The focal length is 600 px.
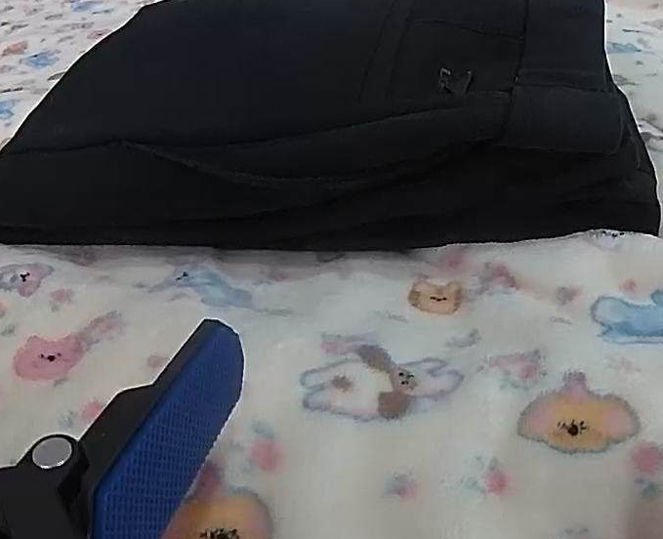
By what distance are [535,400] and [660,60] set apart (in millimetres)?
320

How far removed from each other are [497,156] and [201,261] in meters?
0.12

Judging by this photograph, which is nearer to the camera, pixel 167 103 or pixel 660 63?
pixel 167 103

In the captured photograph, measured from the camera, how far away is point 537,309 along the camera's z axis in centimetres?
19.2

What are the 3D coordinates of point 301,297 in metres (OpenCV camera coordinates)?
(-0.011, 0.010, 0.220)

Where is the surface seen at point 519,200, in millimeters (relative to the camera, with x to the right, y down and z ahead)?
(70, -25, 216)

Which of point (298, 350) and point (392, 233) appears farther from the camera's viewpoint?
point (392, 233)

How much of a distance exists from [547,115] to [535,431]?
4.54 inches

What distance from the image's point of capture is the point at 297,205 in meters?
0.23

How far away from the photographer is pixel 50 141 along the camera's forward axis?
0.859 feet

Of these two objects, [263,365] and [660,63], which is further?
[660,63]

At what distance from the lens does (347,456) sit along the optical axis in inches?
5.62

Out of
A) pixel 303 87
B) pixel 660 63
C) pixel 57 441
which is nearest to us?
pixel 57 441

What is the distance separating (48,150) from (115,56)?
10.2 cm

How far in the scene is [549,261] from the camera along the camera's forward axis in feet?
0.69

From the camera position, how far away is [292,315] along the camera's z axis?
0.20 meters

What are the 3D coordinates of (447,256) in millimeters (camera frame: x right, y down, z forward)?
(45, -5, 230)

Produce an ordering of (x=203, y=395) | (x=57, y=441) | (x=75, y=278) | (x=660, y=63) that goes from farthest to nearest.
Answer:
(x=660, y=63) > (x=75, y=278) > (x=203, y=395) > (x=57, y=441)

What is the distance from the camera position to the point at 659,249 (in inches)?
7.86

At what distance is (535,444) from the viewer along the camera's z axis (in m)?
0.14

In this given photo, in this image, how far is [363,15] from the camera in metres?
0.30

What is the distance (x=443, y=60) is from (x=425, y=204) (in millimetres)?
95

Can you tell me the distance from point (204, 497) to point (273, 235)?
0.391 ft
